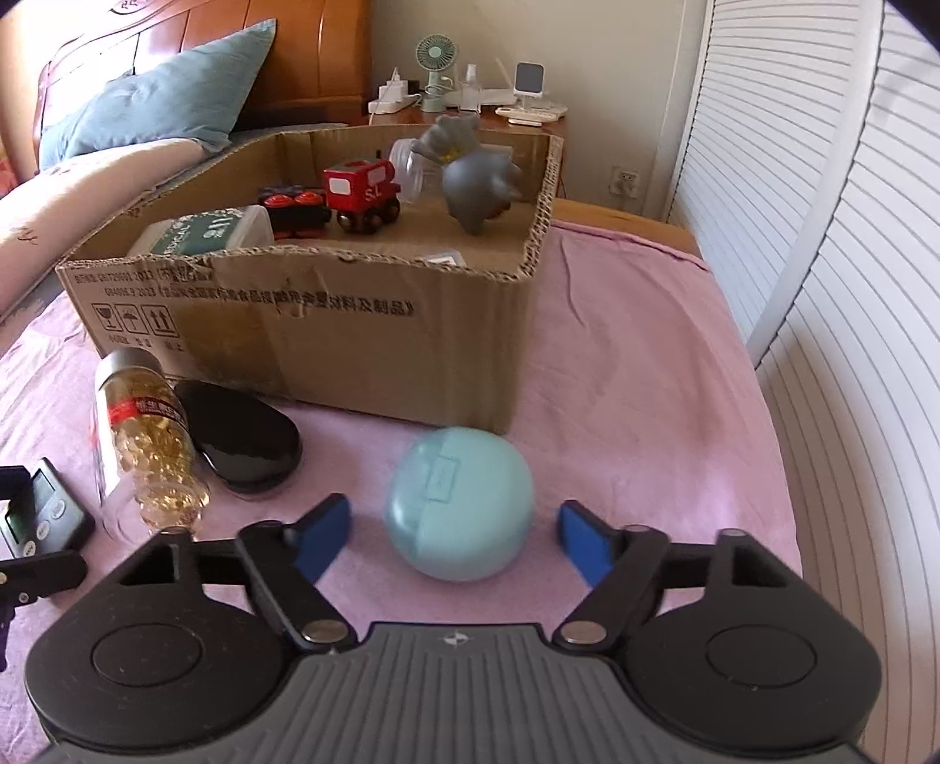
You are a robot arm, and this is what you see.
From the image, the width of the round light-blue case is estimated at 4 cm.
